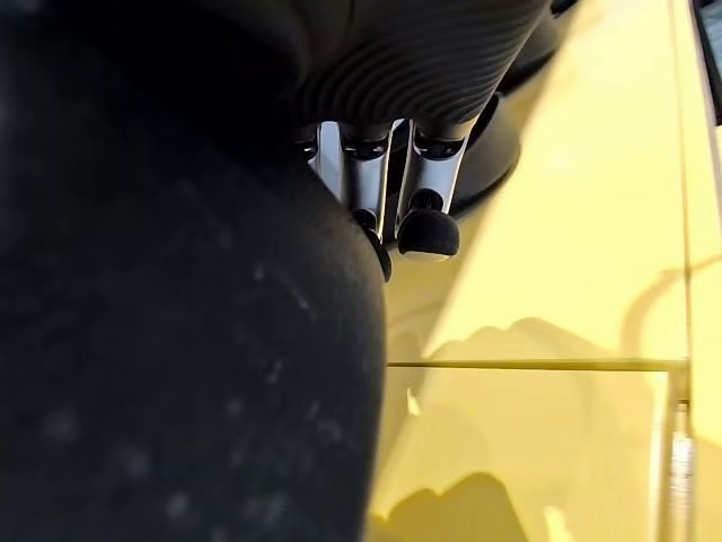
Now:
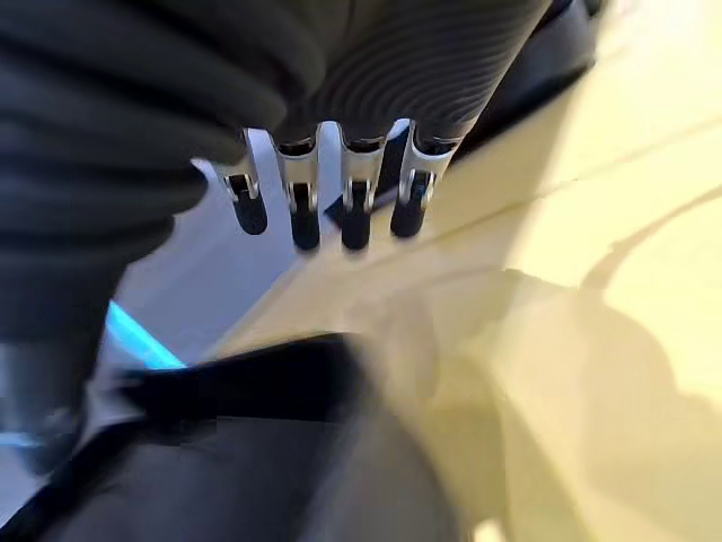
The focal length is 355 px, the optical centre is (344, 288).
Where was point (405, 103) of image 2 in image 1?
on the gripper
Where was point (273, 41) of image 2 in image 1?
on the gripper
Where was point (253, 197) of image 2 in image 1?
moved
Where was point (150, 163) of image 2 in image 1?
on the gripper
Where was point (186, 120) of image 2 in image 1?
on the gripper
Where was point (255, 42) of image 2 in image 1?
on the gripper
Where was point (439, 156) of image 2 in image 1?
on the gripper
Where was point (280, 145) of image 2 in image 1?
on the gripper
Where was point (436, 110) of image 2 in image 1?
on the gripper
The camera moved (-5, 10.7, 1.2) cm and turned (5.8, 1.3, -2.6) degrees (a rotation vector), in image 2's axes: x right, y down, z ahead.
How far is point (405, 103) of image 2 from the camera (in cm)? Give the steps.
Same point in image 1: it moves with the camera, so can't triangulate
Depth ≈ 7.8 cm
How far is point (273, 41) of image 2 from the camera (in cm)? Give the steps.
Same point in image 1: it moves with the camera, so can't triangulate
Depth ≈ 5.0 cm
